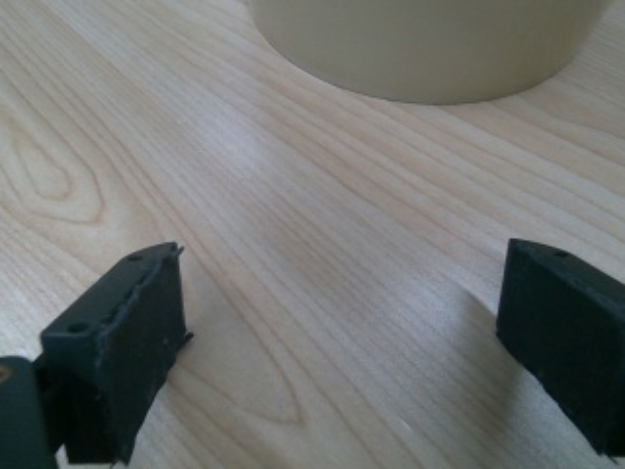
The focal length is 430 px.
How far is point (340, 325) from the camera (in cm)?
10.3
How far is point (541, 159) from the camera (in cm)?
12.8
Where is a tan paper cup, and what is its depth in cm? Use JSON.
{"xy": [416, 51], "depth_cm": 12.3}
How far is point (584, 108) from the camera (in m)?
0.138
